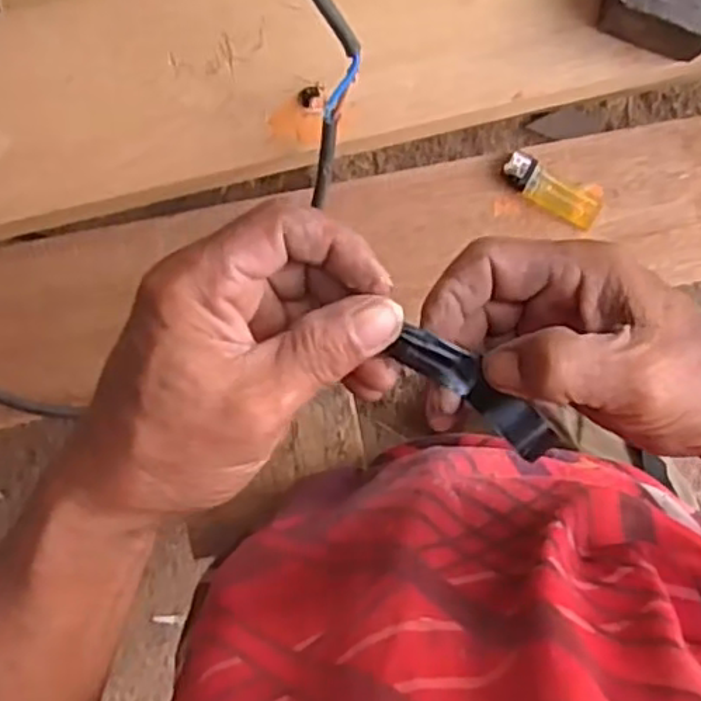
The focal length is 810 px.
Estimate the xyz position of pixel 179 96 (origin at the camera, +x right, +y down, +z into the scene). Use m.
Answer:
(-0.088, -0.135, 0.443)

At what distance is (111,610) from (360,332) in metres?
0.143

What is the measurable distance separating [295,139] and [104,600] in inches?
9.87

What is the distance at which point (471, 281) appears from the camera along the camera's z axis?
309 mm

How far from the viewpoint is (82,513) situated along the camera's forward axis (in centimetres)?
29.0

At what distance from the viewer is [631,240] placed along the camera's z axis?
49.1 cm

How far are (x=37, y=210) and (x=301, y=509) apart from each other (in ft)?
0.710

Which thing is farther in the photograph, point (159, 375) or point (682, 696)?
point (159, 375)

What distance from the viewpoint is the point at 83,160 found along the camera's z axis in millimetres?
449

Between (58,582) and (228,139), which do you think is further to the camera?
(228,139)

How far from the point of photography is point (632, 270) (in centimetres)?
29.7

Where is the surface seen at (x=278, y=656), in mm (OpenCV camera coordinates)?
(-25, 113, 307)

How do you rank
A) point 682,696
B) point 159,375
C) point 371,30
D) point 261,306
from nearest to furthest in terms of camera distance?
point 682,696
point 159,375
point 261,306
point 371,30

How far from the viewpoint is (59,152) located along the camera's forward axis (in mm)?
447

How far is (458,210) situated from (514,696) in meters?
0.319

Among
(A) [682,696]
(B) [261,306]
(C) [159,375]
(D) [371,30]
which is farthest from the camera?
(D) [371,30]

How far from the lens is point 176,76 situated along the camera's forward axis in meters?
0.441

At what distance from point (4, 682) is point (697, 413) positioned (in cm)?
26.4

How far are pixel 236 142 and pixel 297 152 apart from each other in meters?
0.033

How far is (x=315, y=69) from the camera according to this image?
441mm

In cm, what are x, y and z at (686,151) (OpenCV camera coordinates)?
(21.9, -13.0, 50.1)

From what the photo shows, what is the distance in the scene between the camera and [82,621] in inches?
12.33

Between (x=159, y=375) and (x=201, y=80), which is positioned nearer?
(x=159, y=375)
